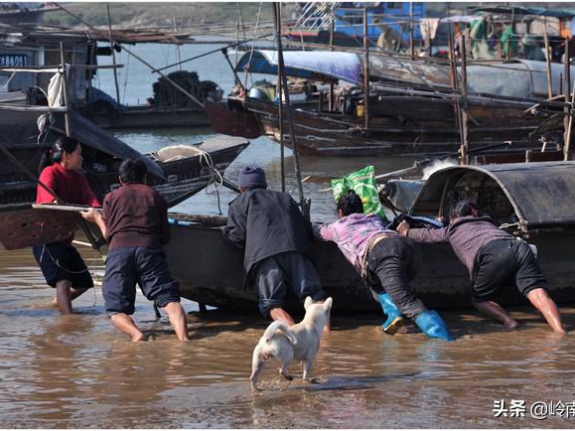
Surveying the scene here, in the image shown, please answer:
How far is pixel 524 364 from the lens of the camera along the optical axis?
1233cm

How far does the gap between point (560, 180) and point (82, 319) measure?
347 centimetres

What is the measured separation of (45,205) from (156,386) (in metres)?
3.13

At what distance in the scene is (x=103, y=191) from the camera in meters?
22.6

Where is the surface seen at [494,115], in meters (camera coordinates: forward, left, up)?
(39.02, -3.70, 1.79)

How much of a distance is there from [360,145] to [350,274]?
78.8ft

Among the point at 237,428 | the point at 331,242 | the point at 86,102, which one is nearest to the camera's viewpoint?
the point at 237,428

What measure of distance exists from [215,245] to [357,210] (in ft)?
3.14

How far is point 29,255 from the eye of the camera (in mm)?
20052

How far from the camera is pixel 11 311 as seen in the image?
15.4 m

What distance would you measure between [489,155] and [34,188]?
229 inches

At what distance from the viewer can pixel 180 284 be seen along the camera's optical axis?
568 inches

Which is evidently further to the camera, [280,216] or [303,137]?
[303,137]

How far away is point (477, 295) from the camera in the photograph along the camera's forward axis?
1448 centimetres

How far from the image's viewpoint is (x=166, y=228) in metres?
13.6

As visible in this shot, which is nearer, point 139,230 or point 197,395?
point 197,395

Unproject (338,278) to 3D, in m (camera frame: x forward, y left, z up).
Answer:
(14.87, -0.35, -0.43)

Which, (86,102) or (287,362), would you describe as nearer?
(287,362)

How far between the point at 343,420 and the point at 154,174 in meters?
12.7

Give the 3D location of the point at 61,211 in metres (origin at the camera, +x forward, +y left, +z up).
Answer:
(14.38, 1.49, 0.03)

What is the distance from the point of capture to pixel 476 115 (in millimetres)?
38868

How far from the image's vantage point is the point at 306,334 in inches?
444

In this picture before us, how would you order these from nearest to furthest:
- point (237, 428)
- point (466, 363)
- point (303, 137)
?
point (237, 428) < point (466, 363) < point (303, 137)
